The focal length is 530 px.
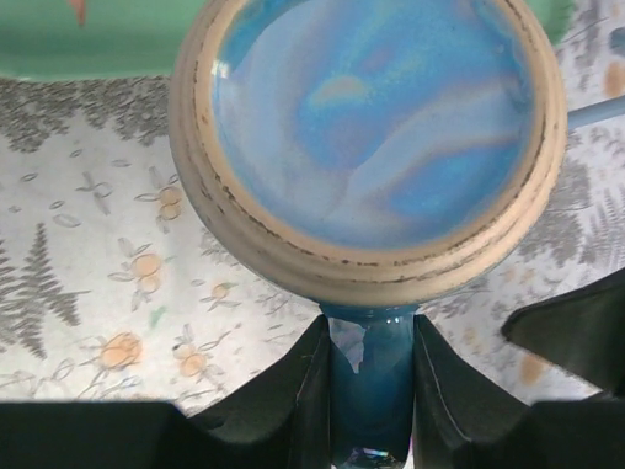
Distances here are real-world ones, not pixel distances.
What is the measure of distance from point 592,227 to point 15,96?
50.3 centimetres

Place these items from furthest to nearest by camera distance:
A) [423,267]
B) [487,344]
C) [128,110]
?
[487,344] → [128,110] → [423,267]

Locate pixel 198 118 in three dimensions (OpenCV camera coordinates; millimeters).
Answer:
(-20, -21, 98)

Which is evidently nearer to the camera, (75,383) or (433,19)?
(433,19)

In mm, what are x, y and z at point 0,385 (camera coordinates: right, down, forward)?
(-135, 67, 248)

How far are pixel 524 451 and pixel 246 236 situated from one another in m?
0.07

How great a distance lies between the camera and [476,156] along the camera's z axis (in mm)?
95

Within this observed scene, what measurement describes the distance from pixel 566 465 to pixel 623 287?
20.6cm

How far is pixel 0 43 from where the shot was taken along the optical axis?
23.3 cm

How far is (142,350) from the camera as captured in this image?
0.28 metres

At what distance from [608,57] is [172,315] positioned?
485 millimetres

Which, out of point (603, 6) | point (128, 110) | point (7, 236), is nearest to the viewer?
point (7, 236)

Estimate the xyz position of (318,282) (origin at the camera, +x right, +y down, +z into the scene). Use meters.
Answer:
(0.001, 0.009, 0.095)

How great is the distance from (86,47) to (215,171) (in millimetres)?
188

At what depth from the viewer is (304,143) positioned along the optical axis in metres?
0.10

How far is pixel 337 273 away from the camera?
9.3 centimetres

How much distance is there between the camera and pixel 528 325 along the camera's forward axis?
0.21 meters

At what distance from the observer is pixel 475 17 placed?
0.10 meters

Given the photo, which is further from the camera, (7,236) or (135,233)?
(135,233)

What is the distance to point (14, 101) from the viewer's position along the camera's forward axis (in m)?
0.24

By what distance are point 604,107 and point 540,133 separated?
1.060ft

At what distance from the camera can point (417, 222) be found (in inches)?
3.68
